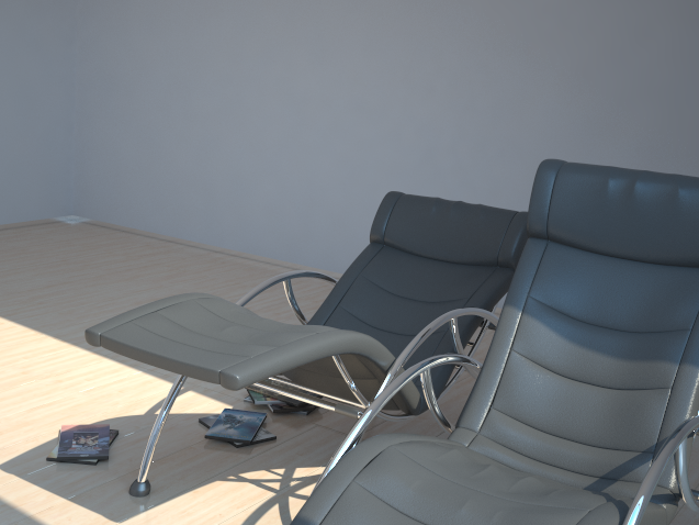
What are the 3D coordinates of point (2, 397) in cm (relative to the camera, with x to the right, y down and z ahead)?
(-152, 59, 426)

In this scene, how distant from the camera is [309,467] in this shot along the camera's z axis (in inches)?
149

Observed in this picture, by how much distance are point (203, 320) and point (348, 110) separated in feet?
12.1

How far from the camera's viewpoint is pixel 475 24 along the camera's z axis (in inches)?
237

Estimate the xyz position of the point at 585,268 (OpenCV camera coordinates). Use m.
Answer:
(0.79, 0.02, 3.32)

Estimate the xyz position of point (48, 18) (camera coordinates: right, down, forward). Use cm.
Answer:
(-243, -197, 769)

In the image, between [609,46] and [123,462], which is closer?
[123,462]

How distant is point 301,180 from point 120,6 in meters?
2.22

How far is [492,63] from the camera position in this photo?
5998 millimetres

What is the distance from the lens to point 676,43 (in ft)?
17.7

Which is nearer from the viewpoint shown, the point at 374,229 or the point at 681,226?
the point at 681,226

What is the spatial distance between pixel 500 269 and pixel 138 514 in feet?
5.77

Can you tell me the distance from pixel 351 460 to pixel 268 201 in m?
4.68

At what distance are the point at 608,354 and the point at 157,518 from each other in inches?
62.2

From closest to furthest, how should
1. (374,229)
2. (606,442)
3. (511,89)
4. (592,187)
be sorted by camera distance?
1. (606,442)
2. (592,187)
3. (374,229)
4. (511,89)

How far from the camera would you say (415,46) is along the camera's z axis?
6.27m

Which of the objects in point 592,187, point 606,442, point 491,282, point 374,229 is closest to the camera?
point 606,442

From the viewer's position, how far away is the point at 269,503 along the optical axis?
11.4 ft

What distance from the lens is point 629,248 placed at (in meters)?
3.27

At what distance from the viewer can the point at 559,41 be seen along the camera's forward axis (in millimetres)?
5749

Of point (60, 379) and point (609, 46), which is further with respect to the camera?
point (609, 46)

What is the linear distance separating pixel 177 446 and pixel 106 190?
14.9 feet

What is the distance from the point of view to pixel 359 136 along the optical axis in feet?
21.7
